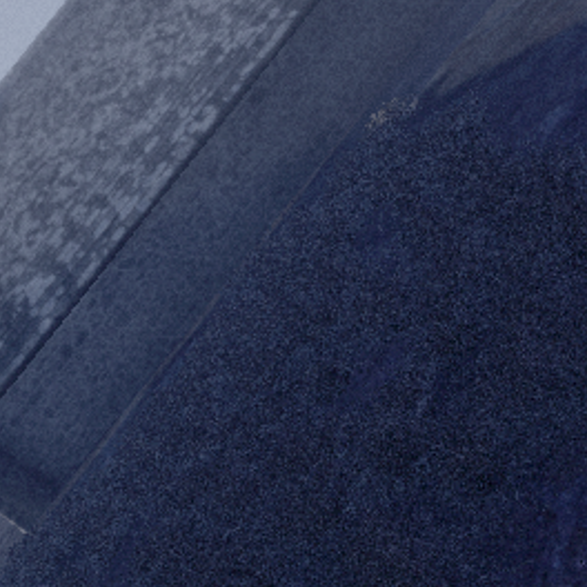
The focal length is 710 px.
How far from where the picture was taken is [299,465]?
6.76 meters

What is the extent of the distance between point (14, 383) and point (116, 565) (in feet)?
29.4

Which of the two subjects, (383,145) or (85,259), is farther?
(85,259)

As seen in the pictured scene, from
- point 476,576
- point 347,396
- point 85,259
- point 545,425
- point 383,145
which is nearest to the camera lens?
point 476,576

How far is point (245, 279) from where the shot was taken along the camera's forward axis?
14.3m

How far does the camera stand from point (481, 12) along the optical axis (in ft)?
54.1

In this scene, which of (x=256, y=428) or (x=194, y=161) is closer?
(x=256, y=428)

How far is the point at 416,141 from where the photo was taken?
11.5 m

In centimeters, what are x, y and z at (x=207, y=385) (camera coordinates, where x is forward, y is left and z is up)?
(1197, 153, -160)

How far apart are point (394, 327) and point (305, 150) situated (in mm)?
12649

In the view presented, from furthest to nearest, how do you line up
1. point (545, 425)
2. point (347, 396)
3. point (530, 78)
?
point (530, 78)
point (347, 396)
point (545, 425)

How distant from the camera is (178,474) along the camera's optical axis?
918 cm

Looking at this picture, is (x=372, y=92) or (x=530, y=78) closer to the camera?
(x=530, y=78)

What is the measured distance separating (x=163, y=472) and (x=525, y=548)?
6.73 meters

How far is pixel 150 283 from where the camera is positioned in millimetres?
18466

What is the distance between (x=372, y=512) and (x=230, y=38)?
1724 cm

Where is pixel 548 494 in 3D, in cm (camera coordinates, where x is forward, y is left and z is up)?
(466, -154, -128)

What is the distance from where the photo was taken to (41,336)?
1745 cm

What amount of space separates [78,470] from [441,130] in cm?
1217

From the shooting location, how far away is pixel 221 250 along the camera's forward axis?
62.5 feet

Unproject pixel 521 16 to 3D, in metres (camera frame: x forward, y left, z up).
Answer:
(13.52, -3.74, 4.67)

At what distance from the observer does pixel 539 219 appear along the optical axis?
6.46m

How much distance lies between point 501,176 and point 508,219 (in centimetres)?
46
